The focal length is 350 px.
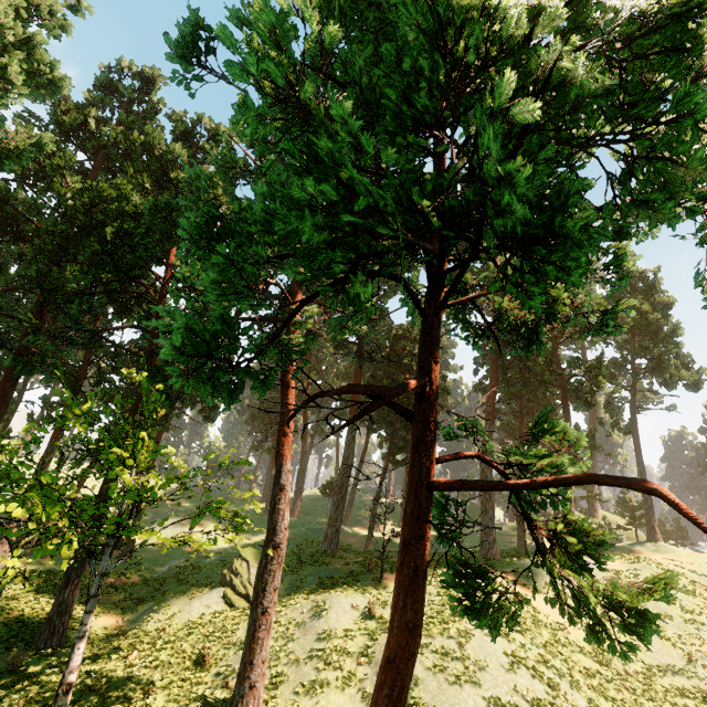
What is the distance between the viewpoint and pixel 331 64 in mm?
7715

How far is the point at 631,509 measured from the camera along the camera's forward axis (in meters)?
50.3

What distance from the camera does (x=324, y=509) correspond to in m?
56.1

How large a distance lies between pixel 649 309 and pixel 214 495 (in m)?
71.6

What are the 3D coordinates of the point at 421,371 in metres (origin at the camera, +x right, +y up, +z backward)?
(1.13, -0.30, -5.89)

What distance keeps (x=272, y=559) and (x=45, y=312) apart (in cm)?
1689

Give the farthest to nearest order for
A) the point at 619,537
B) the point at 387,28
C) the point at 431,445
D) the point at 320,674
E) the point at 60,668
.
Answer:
the point at 619,537 → the point at 60,668 → the point at 320,674 → the point at 387,28 → the point at 431,445

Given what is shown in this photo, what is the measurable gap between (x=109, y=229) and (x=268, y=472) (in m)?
52.6

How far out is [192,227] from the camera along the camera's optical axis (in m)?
5.37

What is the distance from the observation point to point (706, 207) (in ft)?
14.0

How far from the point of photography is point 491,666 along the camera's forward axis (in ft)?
47.0

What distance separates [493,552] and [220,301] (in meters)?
30.0

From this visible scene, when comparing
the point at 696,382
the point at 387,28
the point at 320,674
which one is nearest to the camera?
the point at 387,28

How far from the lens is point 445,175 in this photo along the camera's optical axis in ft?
15.4

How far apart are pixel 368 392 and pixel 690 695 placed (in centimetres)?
2592

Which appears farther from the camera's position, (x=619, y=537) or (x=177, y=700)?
(x=619, y=537)

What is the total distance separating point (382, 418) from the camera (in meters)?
35.5

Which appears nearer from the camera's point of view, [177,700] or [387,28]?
[387,28]

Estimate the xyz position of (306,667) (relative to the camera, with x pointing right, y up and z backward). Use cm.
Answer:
(-193, -1293, -1455)

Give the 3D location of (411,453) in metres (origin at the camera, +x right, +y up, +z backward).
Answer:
(0.94, -1.61, -5.70)

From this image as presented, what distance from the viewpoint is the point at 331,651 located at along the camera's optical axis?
1520cm

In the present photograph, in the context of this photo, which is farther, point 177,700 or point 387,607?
point 387,607

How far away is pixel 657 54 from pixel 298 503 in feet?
177
